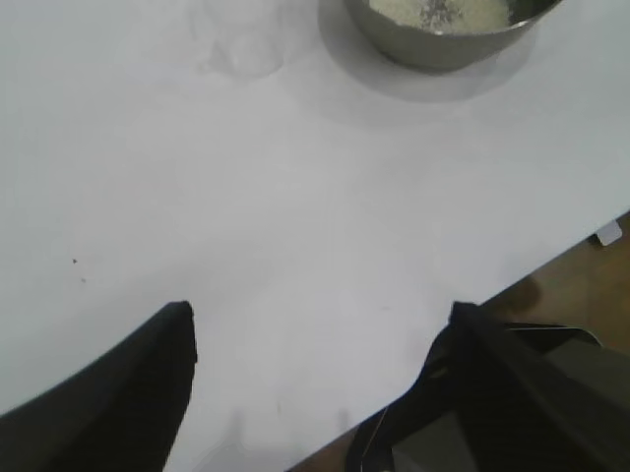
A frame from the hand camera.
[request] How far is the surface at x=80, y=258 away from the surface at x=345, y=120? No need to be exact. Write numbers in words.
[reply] Twenty-five centimetres.
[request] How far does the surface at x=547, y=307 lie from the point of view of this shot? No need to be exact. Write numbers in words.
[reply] One hundred eleven centimetres.
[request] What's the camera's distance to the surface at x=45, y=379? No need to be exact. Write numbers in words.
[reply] Thirty-seven centimetres.
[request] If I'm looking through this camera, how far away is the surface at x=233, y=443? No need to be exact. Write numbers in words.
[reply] Thirty-five centimetres.
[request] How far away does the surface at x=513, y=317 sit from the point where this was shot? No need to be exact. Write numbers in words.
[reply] One hundred ten centimetres.
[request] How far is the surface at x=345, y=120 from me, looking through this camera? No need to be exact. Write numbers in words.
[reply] Forty-six centimetres.
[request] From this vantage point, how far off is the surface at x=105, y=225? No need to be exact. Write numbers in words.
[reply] Forty-two centimetres.
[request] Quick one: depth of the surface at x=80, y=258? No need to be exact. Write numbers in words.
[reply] Forty-one centimetres.
